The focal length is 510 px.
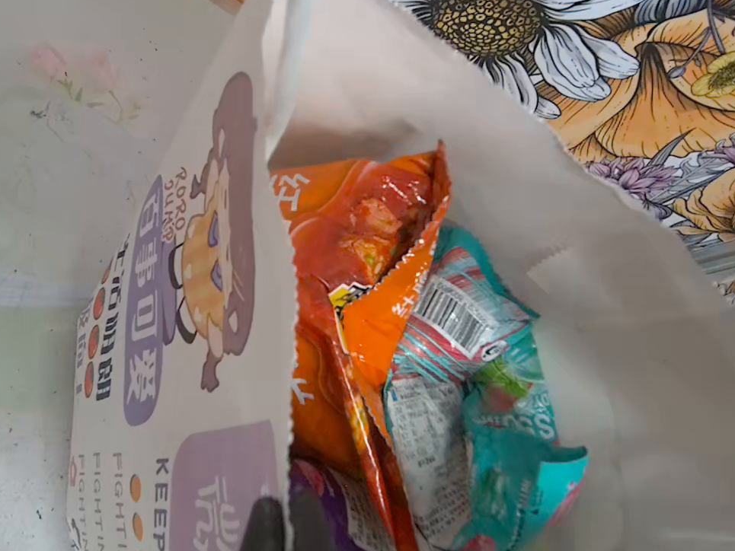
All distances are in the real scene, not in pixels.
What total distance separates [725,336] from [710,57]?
1.541 feet

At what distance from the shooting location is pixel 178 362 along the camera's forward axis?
0.412ft

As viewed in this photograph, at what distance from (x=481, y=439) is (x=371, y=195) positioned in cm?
10.8

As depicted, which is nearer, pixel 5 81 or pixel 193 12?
pixel 5 81

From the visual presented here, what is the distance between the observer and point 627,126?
24.78 inches

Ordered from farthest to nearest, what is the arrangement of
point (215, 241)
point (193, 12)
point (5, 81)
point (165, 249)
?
point (193, 12), point (5, 81), point (165, 249), point (215, 241)

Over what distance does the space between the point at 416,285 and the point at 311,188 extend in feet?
0.15

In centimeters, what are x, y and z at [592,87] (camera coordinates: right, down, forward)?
(23.2, -19.0, 57.7)

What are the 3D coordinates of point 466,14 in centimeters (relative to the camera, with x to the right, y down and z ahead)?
(9.2, -23.8, 50.1)

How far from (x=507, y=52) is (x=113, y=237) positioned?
0.42 m

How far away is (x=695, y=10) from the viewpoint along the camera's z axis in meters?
0.50

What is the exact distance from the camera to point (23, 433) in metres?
0.26

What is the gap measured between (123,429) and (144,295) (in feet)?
0.14

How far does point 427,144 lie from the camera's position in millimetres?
184

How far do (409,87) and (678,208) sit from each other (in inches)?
28.96

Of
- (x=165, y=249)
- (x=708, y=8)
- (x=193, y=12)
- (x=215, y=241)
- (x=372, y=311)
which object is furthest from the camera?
(x=708, y=8)

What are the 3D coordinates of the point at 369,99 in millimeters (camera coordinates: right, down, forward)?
(0, -51, 157)

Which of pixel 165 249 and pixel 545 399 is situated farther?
pixel 545 399

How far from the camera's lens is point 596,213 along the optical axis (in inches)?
7.15

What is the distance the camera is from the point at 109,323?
0.18m

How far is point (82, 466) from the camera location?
204 mm

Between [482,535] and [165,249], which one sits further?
[482,535]

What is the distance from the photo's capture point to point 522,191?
184mm
